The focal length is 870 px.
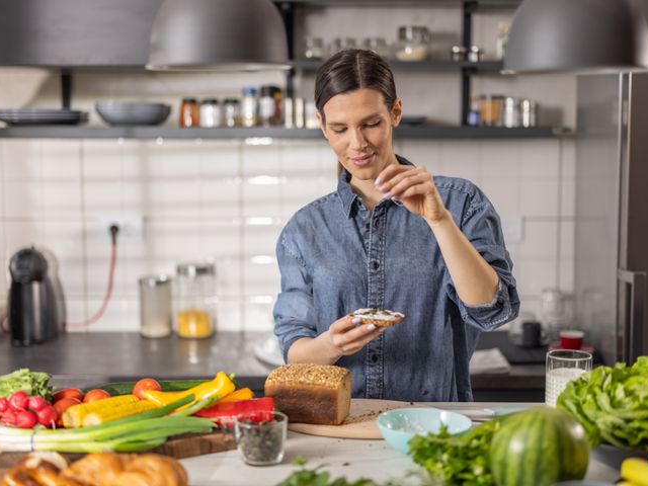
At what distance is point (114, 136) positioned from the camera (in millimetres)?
3459

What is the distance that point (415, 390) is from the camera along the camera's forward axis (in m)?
2.15

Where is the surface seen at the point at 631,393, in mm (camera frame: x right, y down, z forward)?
(546, 267, 1542)

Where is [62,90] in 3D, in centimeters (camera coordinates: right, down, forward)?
(-113, -66, 373)

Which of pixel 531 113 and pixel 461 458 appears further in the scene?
pixel 531 113

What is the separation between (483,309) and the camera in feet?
6.35

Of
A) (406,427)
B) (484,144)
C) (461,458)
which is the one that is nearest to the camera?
(461,458)

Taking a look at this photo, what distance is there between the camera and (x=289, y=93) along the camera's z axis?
3634 millimetres

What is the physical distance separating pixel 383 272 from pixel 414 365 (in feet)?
0.80

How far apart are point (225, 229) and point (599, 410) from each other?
2500 millimetres

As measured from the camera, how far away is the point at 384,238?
2.15 meters

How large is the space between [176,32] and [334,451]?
1035 millimetres

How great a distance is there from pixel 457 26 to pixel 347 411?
233 cm

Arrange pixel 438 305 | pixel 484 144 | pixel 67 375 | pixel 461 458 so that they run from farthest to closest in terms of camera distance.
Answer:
pixel 484 144 → pixel 67 375 → pixel 438 305 → pixel 461 458

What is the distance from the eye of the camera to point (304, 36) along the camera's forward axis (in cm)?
373

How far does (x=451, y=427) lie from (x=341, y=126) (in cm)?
73

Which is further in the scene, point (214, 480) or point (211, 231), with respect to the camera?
point (211, 231)

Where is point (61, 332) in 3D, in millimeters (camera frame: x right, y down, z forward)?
(-1166, 398, 3845)

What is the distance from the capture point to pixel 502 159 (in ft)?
12.4

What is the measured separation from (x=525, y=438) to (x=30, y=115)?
106 inches

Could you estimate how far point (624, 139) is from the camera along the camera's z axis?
3.18 m

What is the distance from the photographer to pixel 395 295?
2123 millimetres

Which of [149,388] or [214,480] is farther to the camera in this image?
[149,388]
